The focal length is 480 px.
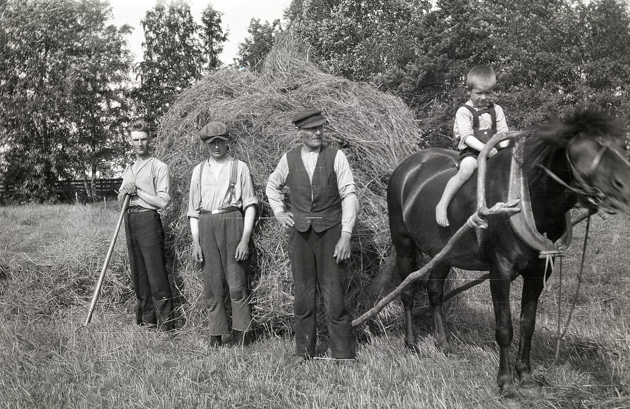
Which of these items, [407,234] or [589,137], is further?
[407,234]

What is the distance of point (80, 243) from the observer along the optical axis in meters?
6.36

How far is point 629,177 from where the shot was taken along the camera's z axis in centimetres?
248

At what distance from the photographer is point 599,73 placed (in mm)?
12422

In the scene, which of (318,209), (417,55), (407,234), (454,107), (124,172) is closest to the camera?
(318,209)

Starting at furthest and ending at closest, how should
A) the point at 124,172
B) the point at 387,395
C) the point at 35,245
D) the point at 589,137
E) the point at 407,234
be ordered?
the point at 35,245 → the point at 124,172 → the point at 407,234 → the point at 387,395 → the point at 589,137

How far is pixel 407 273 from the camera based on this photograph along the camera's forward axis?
488 cm

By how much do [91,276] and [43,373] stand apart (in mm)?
2221

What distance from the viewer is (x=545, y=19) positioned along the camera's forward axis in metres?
15.7

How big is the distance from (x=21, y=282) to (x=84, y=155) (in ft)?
21.6

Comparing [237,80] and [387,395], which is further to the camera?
[237,80]

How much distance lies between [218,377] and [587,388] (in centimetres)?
272

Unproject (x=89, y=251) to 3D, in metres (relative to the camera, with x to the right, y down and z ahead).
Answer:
(-2.89, 0.61, 6.18)

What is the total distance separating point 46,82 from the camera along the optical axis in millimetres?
9266

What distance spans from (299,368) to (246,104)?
2785 mm

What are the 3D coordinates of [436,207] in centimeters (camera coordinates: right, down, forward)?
(108, 3, 429)

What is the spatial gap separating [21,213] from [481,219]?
9907 millimetres

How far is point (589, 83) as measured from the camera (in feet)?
43.7

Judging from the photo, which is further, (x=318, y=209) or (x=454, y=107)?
(x=454, y=107)

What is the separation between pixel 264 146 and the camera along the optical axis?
5.01 meters

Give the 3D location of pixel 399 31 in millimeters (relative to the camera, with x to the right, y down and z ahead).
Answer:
(3871, -7889, 22000)

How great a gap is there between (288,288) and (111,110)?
20.7 ft

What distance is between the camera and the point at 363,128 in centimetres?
504
